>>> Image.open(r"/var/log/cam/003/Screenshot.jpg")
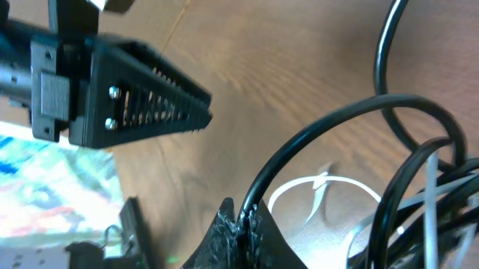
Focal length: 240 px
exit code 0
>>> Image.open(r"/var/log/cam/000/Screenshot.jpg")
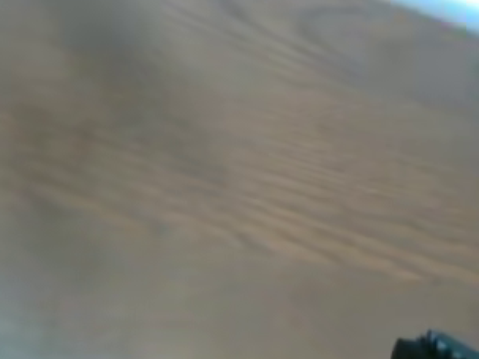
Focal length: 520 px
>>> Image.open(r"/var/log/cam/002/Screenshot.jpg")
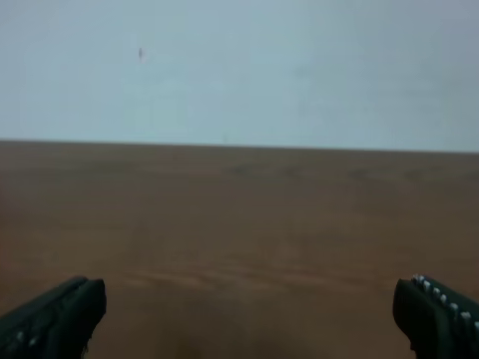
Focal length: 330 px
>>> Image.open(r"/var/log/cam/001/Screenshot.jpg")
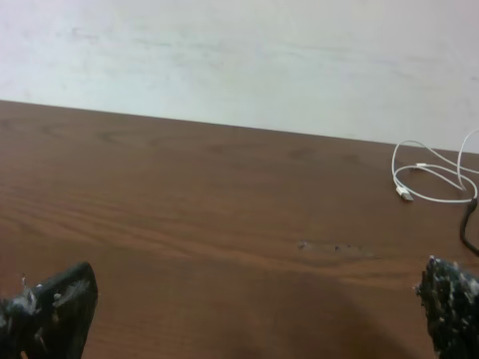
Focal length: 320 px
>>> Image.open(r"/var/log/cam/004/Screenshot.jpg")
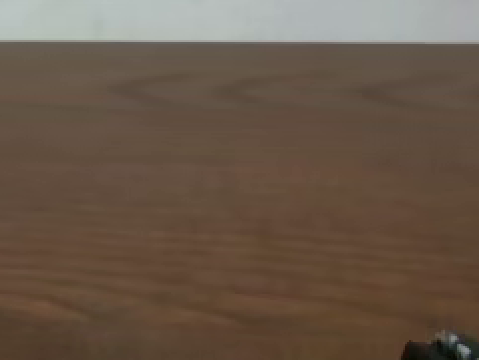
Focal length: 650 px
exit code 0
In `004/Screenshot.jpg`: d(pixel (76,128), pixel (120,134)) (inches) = 1.3
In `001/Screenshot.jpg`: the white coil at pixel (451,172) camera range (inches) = 19.9
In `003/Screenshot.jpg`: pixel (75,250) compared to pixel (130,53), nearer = pixel (130,53)
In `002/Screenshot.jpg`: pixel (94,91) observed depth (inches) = 23.6
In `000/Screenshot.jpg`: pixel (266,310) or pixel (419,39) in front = pixel (266,310)
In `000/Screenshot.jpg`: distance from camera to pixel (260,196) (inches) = 18.6
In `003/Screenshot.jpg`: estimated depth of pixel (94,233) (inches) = 42.5
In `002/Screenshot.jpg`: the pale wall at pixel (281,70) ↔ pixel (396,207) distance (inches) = 11.7
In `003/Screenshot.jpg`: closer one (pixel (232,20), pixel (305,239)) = pixel (305,239)
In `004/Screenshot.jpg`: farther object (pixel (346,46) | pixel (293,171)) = pixel (346,46)
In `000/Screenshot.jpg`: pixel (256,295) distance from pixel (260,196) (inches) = 3.4
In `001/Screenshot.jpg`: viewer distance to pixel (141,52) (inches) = 23.4
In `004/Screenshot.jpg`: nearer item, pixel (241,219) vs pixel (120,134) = pixel (241,219)
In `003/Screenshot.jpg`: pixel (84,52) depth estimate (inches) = 5.9
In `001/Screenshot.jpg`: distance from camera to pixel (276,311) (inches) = 11.3
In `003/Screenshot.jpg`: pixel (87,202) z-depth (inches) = 39.3
